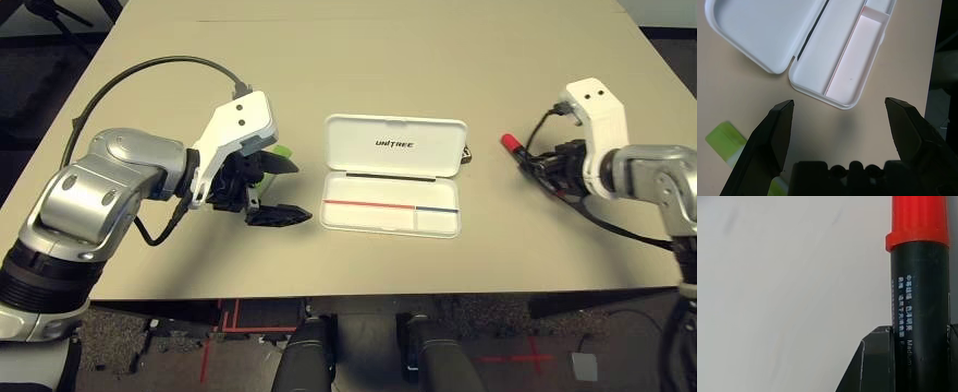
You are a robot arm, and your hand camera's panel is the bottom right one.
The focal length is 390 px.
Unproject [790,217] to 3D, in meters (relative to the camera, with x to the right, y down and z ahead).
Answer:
(-0.013, -0.029, 0.155)

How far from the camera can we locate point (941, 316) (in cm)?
10.9

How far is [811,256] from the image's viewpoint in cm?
15.1

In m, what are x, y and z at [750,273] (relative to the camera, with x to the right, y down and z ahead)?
(-0.029, -0.008, 0.155)

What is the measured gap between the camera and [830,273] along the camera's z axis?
14.9 centimetres

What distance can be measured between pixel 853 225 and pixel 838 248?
10 millimetres

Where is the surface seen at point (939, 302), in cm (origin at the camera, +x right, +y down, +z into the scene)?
(3.2, 0.2, 10.9)

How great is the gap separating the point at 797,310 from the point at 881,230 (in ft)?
0.142

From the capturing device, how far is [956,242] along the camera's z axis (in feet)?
0.464

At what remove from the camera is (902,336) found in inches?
4.32

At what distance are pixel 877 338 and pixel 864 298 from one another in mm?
38

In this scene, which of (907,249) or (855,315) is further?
(855,315)

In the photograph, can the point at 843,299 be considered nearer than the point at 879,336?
No

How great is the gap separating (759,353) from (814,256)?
4.2 cm

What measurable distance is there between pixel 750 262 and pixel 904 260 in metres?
0.067

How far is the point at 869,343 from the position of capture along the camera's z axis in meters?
0.107

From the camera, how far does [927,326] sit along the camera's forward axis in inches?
4.22

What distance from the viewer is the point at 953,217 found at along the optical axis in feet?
0.469

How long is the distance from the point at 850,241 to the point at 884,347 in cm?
5.7

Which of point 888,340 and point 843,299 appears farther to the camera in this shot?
point 843,299

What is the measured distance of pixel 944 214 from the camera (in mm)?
117
